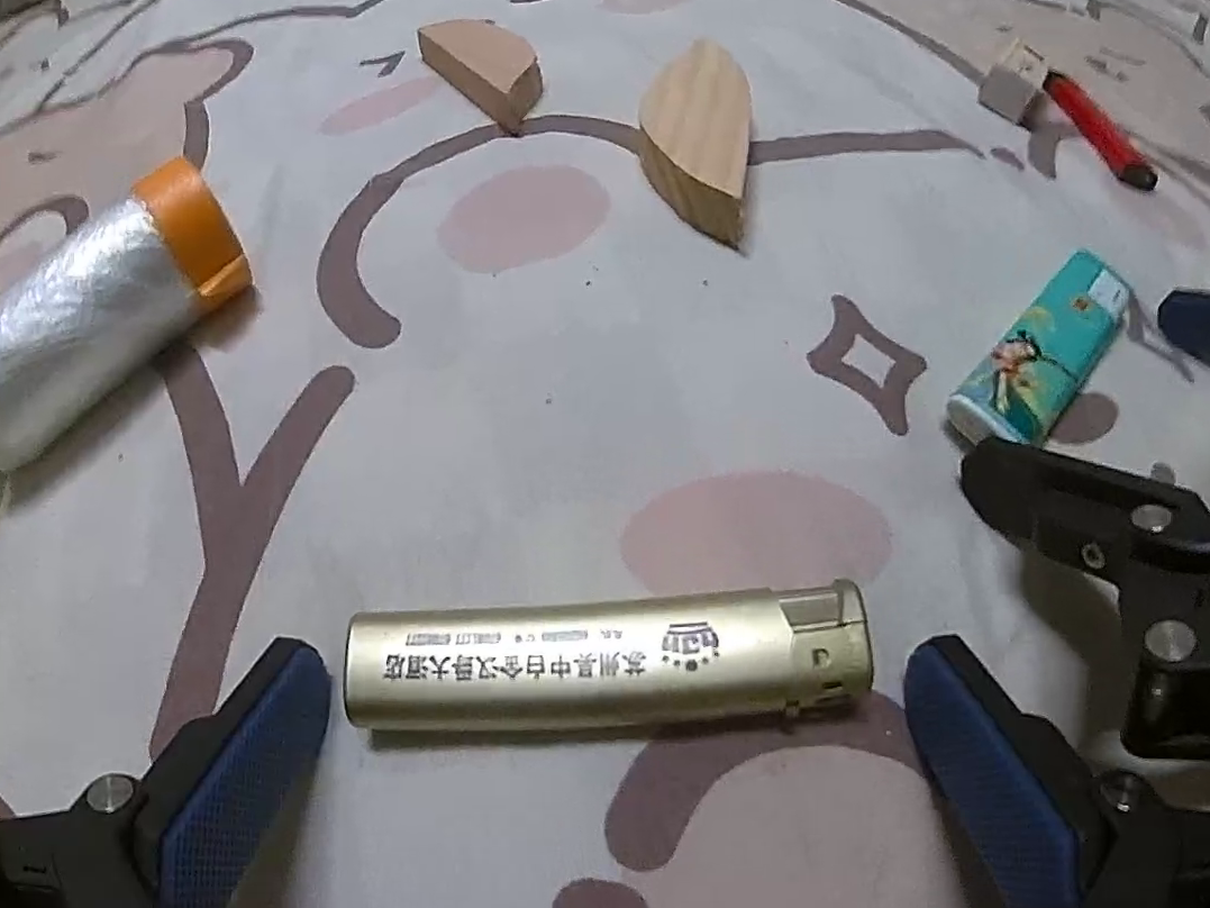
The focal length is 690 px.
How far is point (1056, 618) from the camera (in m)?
0.105
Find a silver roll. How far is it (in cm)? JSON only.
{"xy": [108, 298], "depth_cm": 12.7}
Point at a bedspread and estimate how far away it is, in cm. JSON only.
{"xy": [489, 380], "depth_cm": 14.1}
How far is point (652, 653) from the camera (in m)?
0.097
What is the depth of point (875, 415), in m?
0.131
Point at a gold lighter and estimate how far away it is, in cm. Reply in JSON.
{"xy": [688, 659], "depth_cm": 9.6}
